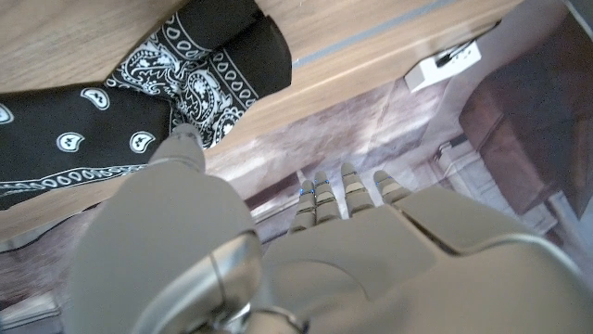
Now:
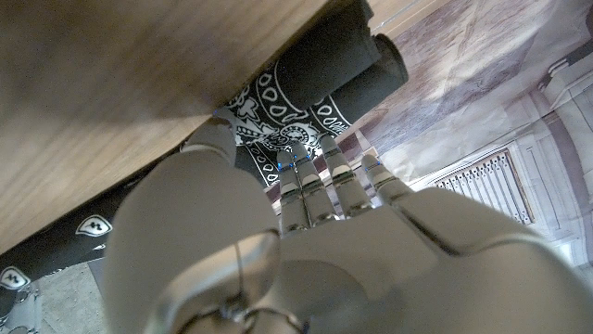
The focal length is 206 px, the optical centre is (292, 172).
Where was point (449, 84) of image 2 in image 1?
[372, 145]
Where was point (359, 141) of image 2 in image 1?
[300, 180]
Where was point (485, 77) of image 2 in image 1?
[397, 144]
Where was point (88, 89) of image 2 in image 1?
out of view
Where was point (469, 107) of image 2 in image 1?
[386, 164]
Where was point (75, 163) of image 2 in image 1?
out of view
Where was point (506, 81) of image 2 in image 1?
[411, 150]
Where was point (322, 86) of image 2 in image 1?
[210, 26]
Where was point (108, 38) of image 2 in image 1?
out of view
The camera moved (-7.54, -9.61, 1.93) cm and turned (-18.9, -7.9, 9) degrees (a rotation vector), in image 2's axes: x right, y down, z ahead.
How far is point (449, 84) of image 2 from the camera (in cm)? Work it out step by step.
Same point in image 1: (372, 145)
Lens distortion: small, but non-square pixels can throw off triangulation
Estimated depth ≈ 42.1 cm
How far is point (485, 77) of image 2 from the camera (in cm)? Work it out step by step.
Same point in image 1: (397, 144)
Lens distortion: small, but non-square pixels can throw off triangulation
Estimated depth ≈ 40.7 cm
